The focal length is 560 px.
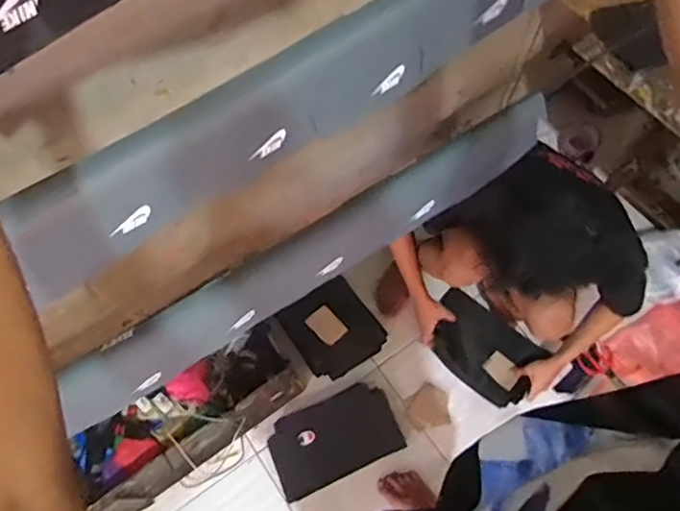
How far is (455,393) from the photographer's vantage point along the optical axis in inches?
56.30

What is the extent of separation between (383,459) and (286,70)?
982 millimetres

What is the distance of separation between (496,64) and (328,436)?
99.4cm

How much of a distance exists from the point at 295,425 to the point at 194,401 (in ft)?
0.828

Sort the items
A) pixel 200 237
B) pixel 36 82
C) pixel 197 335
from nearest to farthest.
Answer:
pixel 36 82 → pixel 197 335 → pixel 200 237

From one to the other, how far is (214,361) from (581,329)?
35.96 inches

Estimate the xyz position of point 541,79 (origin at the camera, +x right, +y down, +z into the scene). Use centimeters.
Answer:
(54.9, -48.1, 153.7)

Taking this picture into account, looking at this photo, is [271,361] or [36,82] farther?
[271,361]

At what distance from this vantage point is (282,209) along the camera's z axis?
4.291 ft

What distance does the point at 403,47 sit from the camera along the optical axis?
2.574ft

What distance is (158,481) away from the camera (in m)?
1.195

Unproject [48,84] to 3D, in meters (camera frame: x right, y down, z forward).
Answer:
(-0.380, -0.224, 0.734)

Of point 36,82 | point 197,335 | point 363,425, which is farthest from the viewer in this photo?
point 363,425

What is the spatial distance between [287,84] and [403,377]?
0.887 meters

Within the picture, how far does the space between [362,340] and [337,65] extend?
0.798m

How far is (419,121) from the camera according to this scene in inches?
52.79

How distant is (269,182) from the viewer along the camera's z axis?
1.272 m

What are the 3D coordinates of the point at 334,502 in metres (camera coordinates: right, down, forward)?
(-0.013, 0.595, 1.354)

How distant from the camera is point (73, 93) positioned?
2.483 ft

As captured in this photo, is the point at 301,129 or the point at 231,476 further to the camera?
the point at 231,476

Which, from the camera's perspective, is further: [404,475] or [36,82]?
[404,475]

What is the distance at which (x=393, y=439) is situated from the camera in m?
1.401

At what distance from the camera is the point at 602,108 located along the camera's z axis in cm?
153.5
